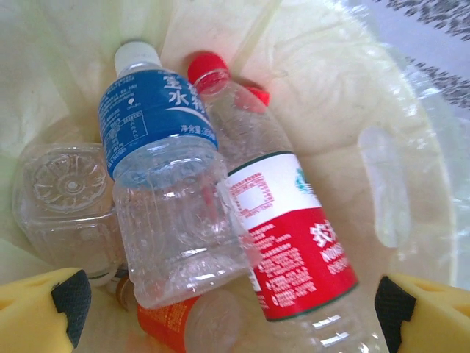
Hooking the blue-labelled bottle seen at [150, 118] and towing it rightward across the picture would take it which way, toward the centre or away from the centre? toward the centre
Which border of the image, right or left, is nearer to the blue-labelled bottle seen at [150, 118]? left
